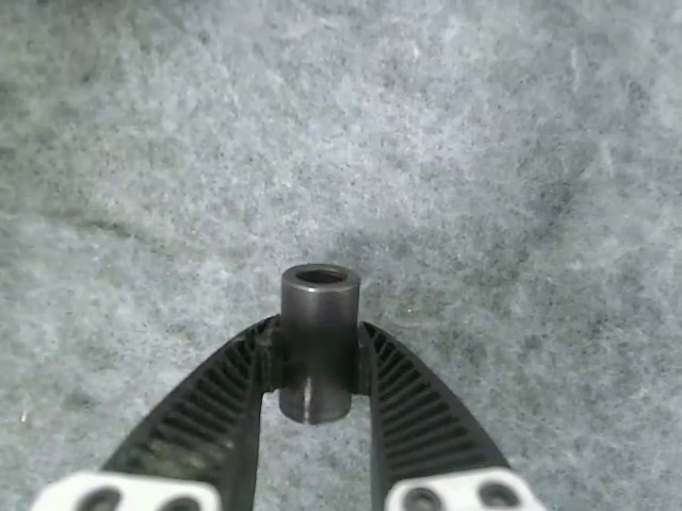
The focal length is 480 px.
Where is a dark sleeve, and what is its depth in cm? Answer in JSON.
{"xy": [319, 341], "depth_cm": 11.6}
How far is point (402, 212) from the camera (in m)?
0.144
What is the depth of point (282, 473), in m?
0.144
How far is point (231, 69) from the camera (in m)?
0.143
